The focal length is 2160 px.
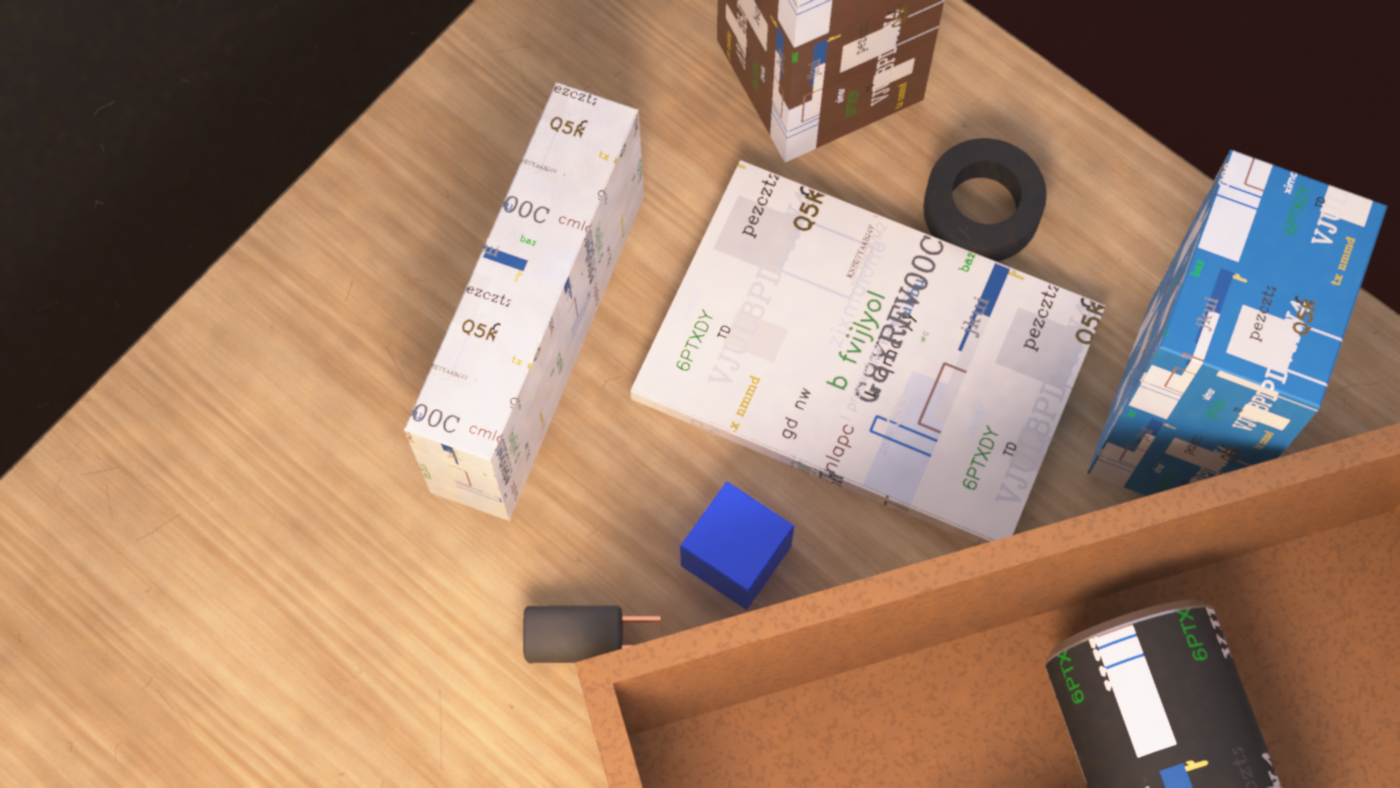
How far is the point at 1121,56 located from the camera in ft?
5.415

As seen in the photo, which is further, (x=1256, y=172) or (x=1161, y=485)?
(x=1161, y=485)

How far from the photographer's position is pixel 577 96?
36.73 inches

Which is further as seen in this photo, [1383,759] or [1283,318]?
[1383,759]

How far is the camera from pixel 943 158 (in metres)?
1.004

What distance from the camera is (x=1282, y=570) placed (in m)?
0.956

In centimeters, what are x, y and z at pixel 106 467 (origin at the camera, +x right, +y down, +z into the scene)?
(-26.8, 3.3, 97.6)

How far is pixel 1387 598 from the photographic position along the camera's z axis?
0.952 meters

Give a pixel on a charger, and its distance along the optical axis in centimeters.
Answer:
(574, 632), 92.5 centimeters

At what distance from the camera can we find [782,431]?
3.176 ft

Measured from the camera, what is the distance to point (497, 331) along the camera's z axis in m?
0.898

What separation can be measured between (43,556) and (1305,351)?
548 millimetres

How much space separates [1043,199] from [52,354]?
571mm

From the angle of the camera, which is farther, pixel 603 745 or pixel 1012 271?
pixel 1012 271

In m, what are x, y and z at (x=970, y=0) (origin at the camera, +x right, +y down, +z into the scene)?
(0.218, -0.318, 1.745)

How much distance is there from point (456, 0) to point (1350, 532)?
2.162ft

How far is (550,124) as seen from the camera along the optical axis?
929mm

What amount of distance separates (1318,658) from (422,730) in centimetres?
39.1
